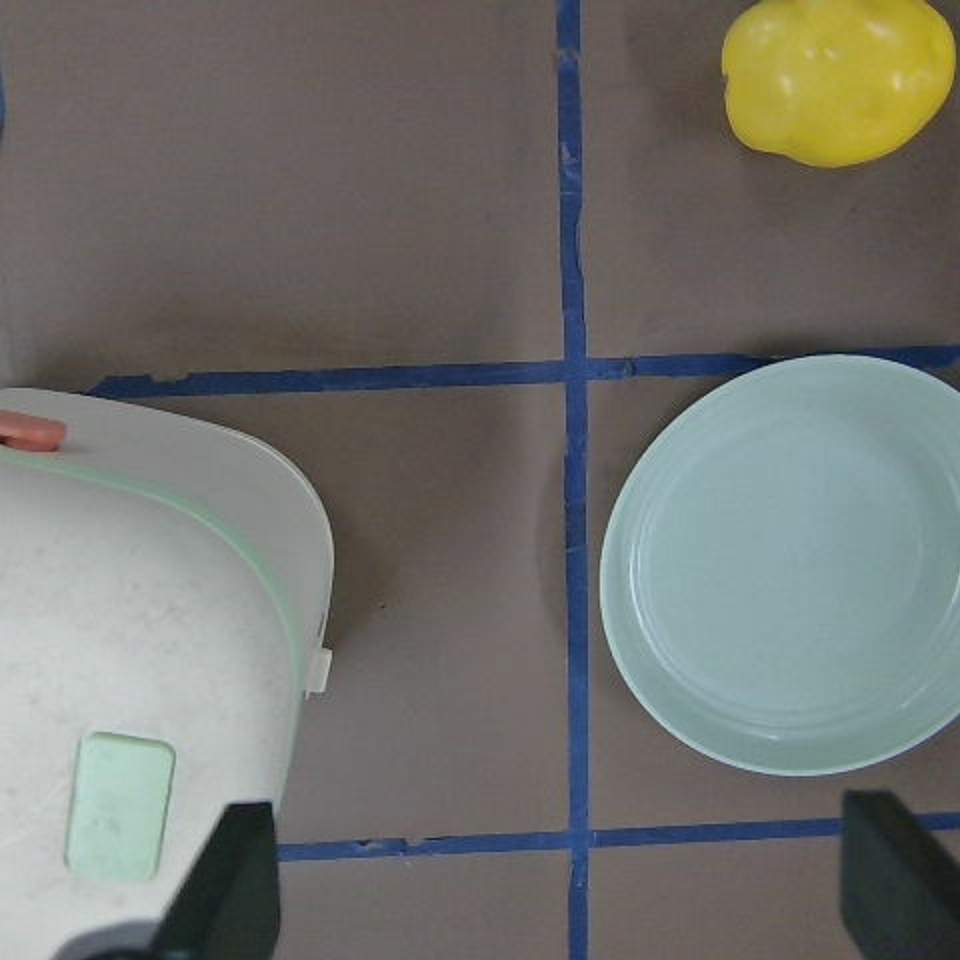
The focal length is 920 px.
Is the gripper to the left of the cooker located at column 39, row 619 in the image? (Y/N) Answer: N
